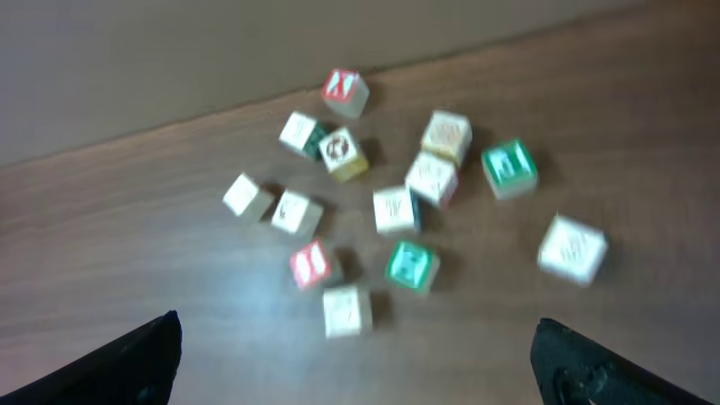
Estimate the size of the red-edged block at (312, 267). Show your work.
True size ≈ 3.6 cm
Edge pixels: (295, 276), (334, 256)
Size in the image = √((334 − 295)² + (276 − 256)²) = 44 px
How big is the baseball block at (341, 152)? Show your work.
True size ≈ 4.2 cm
Edge pixels: (332, 134), (353, 176)
Size in the image = √((353 − 332)² + (176 − 134)²) = 47 px
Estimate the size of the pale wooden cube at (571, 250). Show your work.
True size ≈ 3.7 cm
Edge pixels: (561, 276), (583, 225)
Size in the image = √((583 − 561)² + (276 − 225)²) = 56 px
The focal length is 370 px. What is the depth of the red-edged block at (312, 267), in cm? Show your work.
Depth = focal length × true size / size in the image = 370 × 3.6 / 44 = 30.3 cm
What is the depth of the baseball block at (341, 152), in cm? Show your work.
Depth = focal length × true size / size in the image = 370 × 4.2 / 47 = 33.1 cm
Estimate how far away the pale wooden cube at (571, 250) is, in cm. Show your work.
Depth = focal length × true size / size in the image = 370 × 3.7 / 56 = 24.4 cm
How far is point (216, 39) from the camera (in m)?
0.33
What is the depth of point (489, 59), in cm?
32.5
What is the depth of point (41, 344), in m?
0.43
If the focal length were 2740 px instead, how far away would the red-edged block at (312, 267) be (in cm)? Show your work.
Depth = focal length × true size / size in the image = 2740 × 3.6 / 44 = 224.2 cm
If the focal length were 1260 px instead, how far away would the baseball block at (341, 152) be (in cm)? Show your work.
Depth = focal length × true size / size in the image = 1260 × 4.2 / 47 = 112.6 cm
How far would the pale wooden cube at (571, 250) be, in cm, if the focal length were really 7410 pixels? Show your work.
Depth = focal length × true size / size in the image = 7410 × 3.7 / 56 = 489.6 cm
